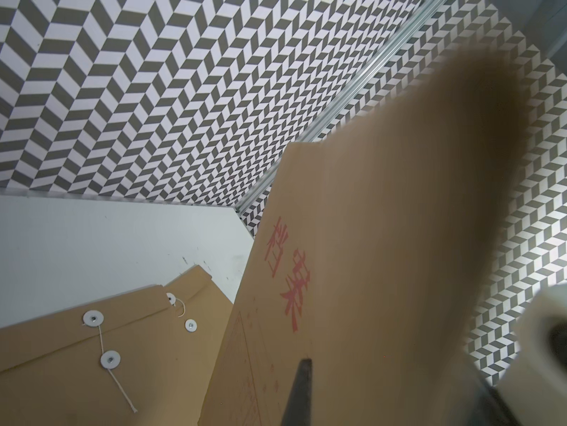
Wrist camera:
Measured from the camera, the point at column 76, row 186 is 0.491 m away.
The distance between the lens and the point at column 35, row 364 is 0.307 m.
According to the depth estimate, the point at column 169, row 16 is 0.373 m from the camera.
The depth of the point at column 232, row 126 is 0.605 m.
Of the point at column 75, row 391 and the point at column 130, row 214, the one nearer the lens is the point at column 75, row 391.
